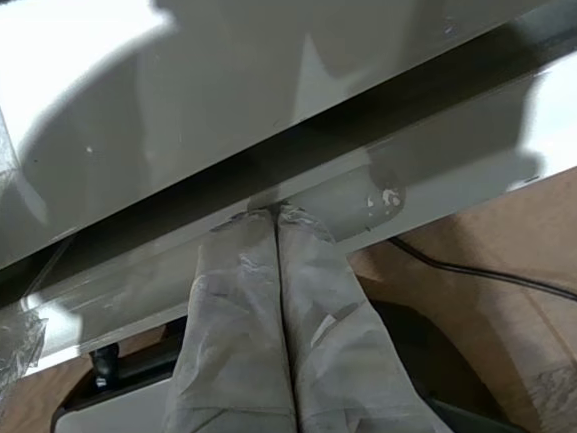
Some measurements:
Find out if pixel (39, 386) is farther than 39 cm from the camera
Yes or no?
Yes.
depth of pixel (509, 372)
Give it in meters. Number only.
0.784
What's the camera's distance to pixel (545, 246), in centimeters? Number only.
72.3
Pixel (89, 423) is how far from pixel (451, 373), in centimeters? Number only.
37.1
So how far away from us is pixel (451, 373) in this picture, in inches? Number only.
26.5
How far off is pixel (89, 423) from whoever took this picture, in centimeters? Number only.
61.4
